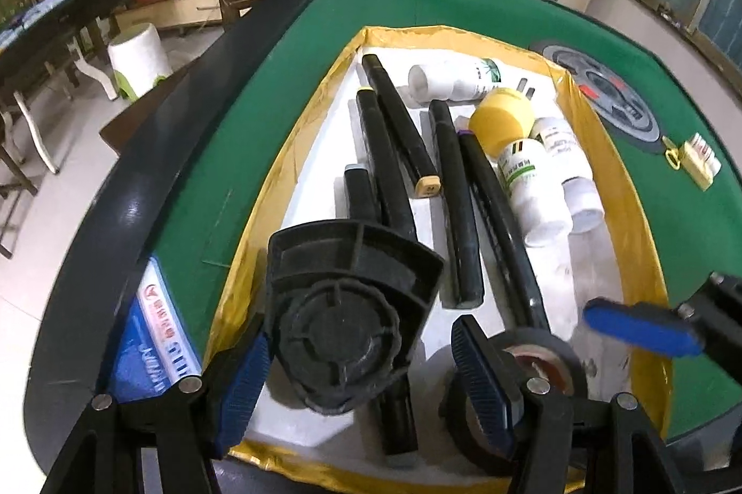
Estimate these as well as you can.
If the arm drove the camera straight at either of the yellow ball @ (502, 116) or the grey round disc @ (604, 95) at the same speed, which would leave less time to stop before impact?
the yellow ball
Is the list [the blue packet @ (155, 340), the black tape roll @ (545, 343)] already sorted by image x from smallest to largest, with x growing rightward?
yes
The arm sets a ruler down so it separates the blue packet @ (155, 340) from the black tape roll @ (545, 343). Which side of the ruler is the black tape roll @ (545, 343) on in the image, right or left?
right
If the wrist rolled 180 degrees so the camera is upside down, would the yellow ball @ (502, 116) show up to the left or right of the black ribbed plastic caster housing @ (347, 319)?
left
